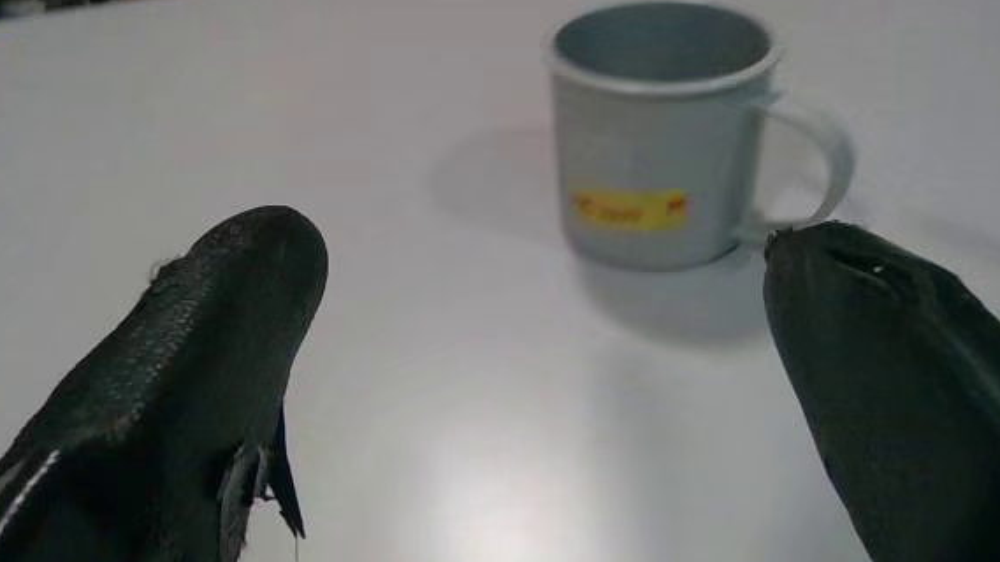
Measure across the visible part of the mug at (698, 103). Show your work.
True span ≈ 10.2 cm
Endpoints: (689, 2), (713, 261)
Span in pixels = √((713 − 689)² + (261 − 2)²) = 260 px
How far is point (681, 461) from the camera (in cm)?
21.0
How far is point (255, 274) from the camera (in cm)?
7.8
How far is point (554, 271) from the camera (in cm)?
28.5
